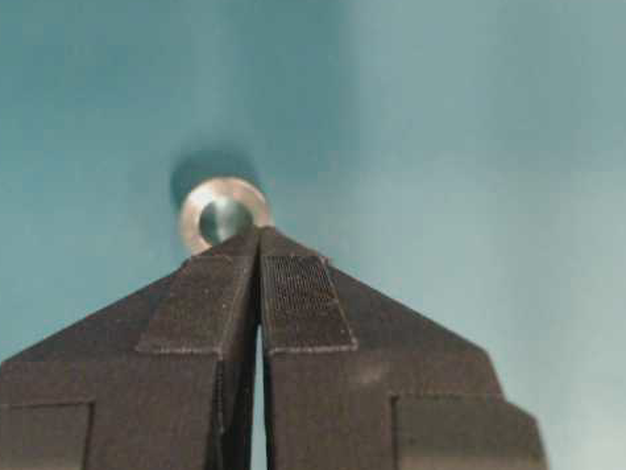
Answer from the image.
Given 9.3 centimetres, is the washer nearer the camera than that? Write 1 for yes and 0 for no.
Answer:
0
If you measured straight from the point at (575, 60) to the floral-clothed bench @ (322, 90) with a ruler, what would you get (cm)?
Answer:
No floral-clothed bench in view
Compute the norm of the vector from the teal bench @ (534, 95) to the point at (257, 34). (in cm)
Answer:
About 7.1 centimetres
